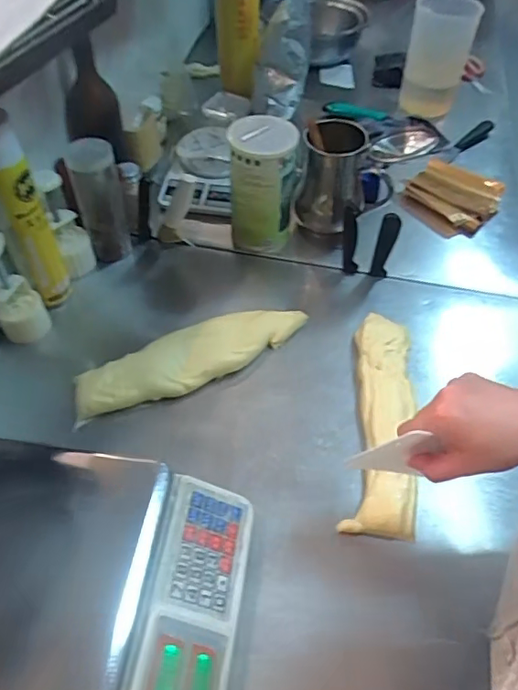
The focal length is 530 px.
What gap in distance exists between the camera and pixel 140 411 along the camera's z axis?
0.707m

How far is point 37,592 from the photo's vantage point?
1.568 feet

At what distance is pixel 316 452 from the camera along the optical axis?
674mm

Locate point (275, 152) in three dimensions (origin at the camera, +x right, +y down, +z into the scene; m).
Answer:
(0.023, -0.256, 0.701)

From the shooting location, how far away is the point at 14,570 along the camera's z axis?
48.8cm

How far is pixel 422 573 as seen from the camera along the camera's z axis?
22.66 inches

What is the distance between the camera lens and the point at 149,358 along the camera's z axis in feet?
2.328

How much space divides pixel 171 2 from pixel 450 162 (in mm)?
515

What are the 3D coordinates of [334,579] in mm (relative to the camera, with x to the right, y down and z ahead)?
(84, 260, 584)

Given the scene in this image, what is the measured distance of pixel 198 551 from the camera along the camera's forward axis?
0.543 m

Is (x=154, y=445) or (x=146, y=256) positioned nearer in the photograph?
(x=154, y=445)

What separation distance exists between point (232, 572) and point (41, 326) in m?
0.453

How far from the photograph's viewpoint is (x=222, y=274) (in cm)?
92.2

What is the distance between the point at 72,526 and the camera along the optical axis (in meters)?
0.517

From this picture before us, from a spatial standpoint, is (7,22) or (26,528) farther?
(7,22)

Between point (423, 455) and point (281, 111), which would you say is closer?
point (423, 455)

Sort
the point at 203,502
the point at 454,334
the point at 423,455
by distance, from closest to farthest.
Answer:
the point at 423,455 < the point at 203,502 < the point at 454,334

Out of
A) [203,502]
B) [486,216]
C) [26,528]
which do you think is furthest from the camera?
[486,216]

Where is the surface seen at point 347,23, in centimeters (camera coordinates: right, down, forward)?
(14.4, -52.3, 85.7)

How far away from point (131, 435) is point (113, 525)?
6.92 inches

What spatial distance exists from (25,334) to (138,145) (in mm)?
343

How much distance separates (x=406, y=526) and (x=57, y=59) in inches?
27.10

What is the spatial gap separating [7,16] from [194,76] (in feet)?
1.421
